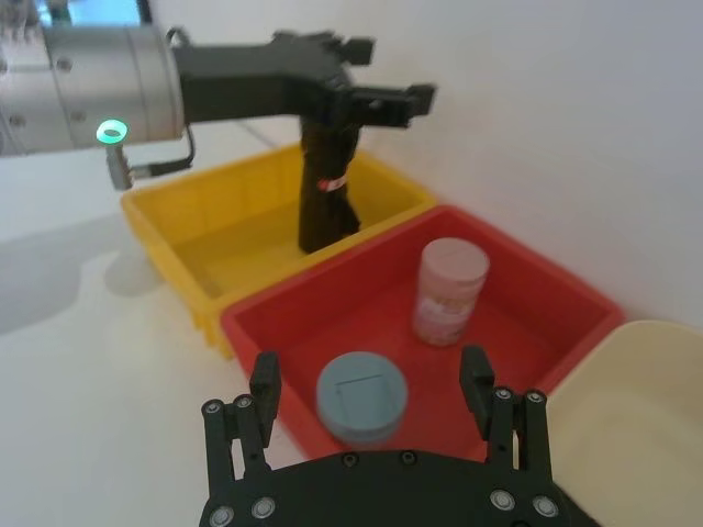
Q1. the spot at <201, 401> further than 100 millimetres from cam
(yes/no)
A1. Yes.

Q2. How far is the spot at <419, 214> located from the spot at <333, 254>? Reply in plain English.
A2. My estimate is 99 millimetres.

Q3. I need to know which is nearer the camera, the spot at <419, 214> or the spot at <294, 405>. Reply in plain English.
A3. The spot at <294, 405> is the nearer one.

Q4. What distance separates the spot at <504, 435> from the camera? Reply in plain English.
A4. 136 millimetres from the camera.

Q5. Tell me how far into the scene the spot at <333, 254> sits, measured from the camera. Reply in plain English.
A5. The camera is 341 millimetres from the spot at <333, 254>.

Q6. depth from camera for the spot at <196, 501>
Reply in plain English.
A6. Close to 272 millimetres.

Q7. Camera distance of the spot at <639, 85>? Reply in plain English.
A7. Around 270 millimetres.

